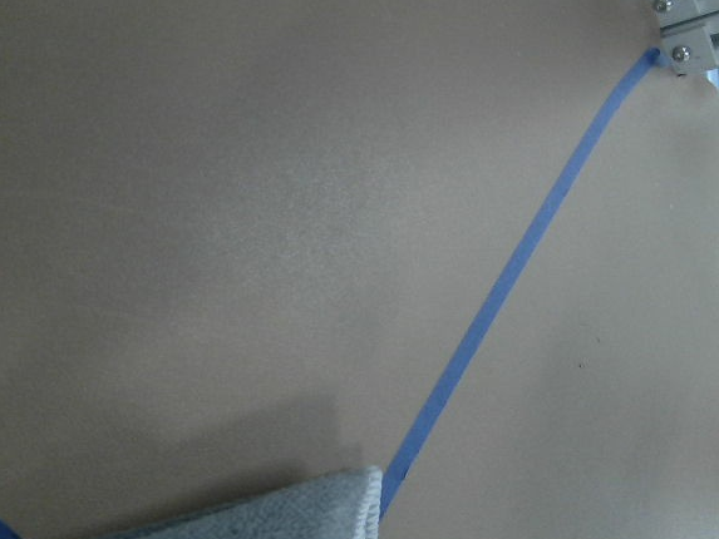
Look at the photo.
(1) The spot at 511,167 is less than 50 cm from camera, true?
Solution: Yes
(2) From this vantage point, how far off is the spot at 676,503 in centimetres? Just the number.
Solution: 36.7
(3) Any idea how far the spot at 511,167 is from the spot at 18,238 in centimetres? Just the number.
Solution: 19.8
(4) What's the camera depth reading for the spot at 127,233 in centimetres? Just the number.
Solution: 16.1
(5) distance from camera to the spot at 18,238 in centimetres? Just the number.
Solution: 14.5
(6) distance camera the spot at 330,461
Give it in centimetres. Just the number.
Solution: 20.3
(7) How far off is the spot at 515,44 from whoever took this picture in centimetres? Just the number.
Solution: 26.5
